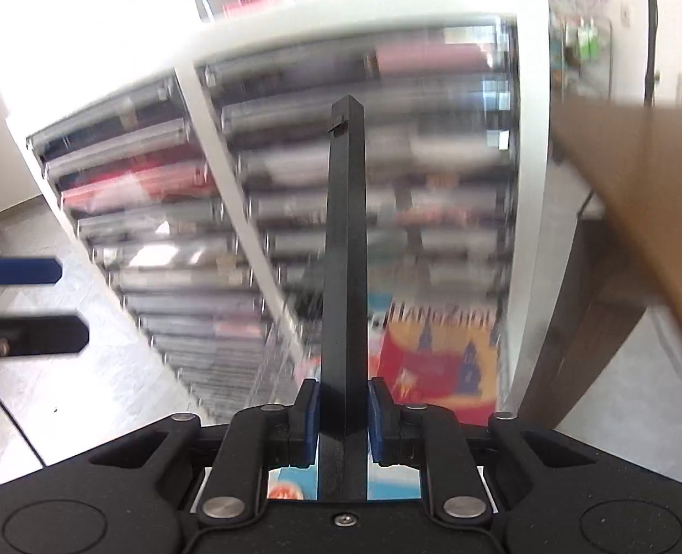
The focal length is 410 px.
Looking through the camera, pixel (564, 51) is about 53.9 in away.
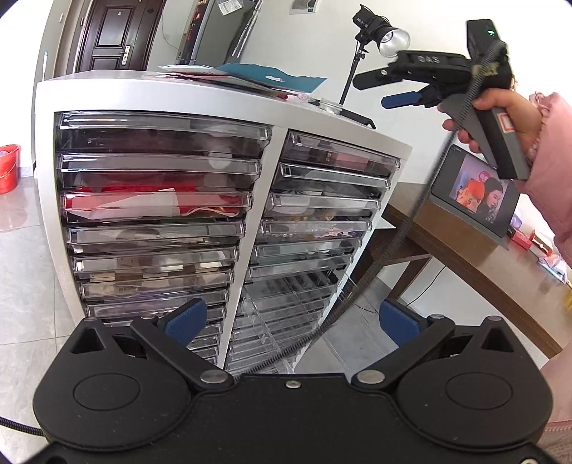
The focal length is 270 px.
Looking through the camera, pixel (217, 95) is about 9.0 in away.
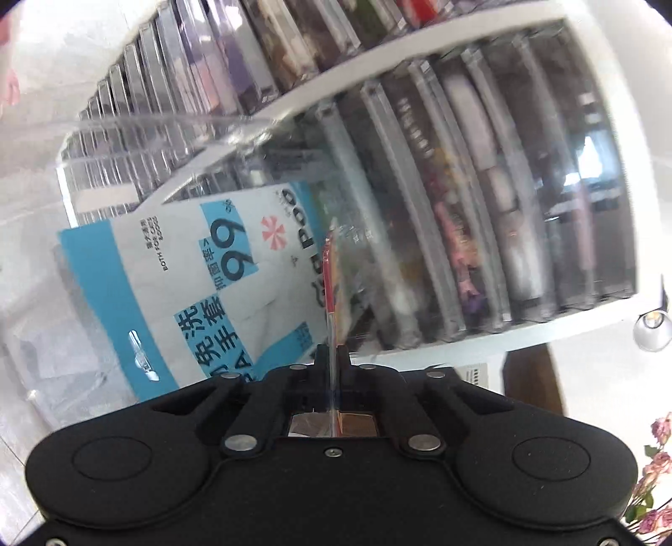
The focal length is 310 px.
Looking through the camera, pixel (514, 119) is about 7.3 in away.
